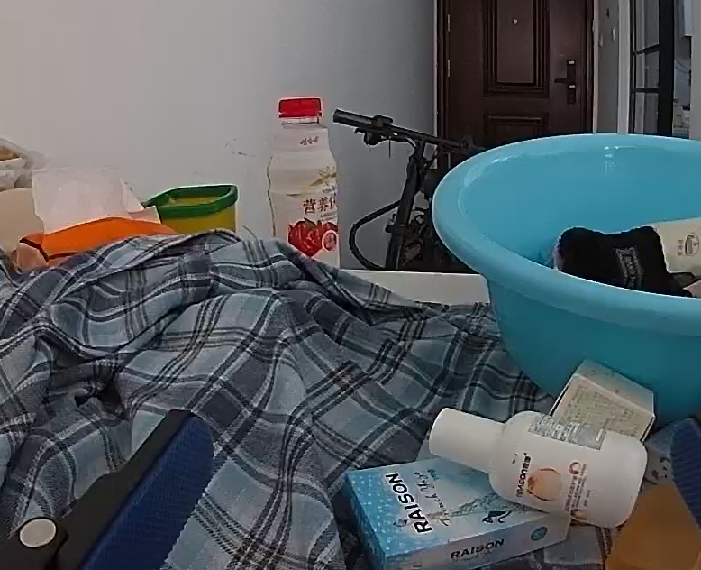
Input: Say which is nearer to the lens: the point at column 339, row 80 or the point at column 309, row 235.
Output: The point at column 309, row 235.
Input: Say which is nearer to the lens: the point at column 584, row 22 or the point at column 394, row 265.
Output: The point at column 394, row 265.
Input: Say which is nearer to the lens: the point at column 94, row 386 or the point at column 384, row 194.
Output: The point at column 94, row 386.
